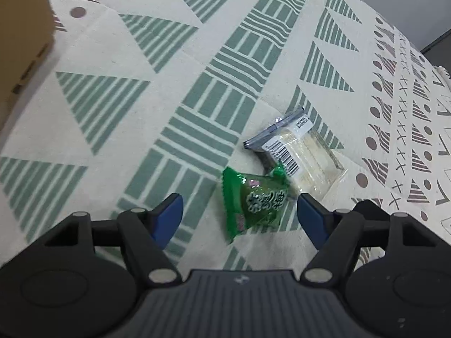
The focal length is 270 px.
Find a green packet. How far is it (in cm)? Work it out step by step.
Position in the image: (254, 200)
Edges: (224, 204), (286, 196)
Size in the image = √((286 - 224)² + (204 - 196)²) = 63 px
Actual size ≈ 4.0 cm
Distance from the camera = focal length × actual size / size in the image = 270 × 4.0 / 63 = 17.1 cm
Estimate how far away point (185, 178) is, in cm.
18.0
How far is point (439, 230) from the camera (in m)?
0.265
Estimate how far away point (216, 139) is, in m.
0.202
